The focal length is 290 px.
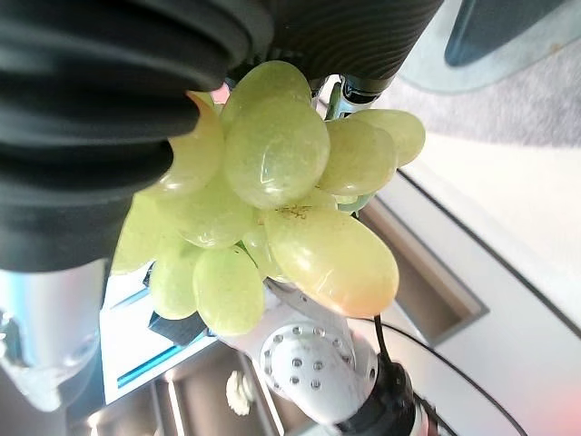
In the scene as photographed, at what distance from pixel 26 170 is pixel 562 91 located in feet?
3.719

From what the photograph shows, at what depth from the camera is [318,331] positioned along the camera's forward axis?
7.32 inches

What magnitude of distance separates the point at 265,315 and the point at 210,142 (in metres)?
0.128

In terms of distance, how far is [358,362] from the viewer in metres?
0.199

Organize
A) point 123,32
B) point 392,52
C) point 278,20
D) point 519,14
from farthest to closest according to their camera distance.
point 519,14 → point 392,52 → point 278,20 → point 123,32

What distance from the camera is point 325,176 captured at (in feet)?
0.320

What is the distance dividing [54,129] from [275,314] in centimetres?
16.3

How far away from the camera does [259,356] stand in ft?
0.599

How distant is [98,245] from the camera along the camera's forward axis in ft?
0.181

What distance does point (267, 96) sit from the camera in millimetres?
86

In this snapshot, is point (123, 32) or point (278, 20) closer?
point (123, 32)

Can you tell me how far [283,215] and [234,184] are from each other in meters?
0.018

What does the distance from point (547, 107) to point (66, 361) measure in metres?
1.172

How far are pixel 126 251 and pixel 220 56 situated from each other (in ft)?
0.223

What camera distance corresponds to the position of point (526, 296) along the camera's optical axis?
1.206 meters

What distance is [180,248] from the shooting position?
0.375ft

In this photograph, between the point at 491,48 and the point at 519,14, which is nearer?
the point at 519,14

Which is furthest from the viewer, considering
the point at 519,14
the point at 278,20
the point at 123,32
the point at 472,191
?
the point at 472,191

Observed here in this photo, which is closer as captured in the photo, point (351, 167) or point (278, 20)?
point (278, 20)

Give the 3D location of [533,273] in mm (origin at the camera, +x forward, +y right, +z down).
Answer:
(1194, 1052, 174)

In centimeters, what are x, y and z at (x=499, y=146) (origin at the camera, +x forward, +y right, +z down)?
(101.9, 77.8, -29.8)

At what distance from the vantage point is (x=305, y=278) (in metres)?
0.095

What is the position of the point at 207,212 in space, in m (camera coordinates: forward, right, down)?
(0.097, -0.024, -0.007)
